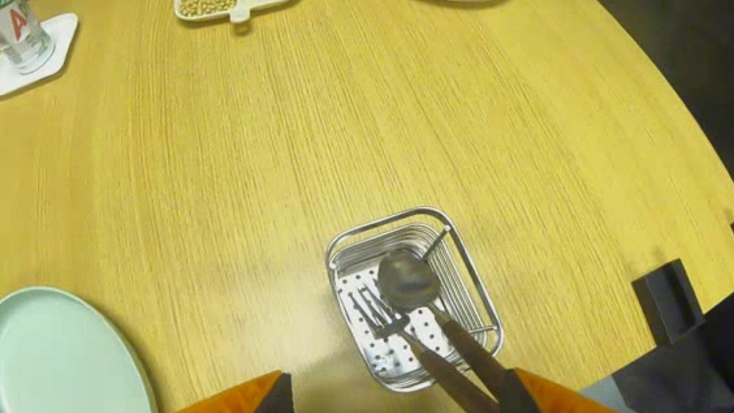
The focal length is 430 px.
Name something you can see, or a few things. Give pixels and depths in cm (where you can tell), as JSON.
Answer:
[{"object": "white coaster", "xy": [12, 81]}, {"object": "pale wooden desk", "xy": [290, 120], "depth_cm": 38.0}]

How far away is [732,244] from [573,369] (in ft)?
0.771

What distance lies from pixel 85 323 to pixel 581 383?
1.288 ft

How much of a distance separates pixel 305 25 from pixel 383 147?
214 millimetres

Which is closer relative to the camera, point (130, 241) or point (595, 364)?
point (595, 364)

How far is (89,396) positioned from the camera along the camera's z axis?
0.832 feet

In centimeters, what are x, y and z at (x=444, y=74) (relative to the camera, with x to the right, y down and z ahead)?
(7.5, -15.1, 40.1)

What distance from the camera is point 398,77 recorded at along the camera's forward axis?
40.1 cm

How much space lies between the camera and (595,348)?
28.0 cm

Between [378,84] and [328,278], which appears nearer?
[328,278]

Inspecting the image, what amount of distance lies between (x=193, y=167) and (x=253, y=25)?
0.220 metres

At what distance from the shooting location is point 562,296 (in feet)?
0.983

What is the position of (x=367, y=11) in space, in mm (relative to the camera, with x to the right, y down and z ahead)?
(-4, -263, 454)

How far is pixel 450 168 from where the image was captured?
349 mm

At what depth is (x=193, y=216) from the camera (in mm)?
336

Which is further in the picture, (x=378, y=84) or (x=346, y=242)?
(x=378, y=84)

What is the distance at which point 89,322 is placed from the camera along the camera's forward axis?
27.6 cm

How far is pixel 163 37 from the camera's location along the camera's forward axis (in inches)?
17.16
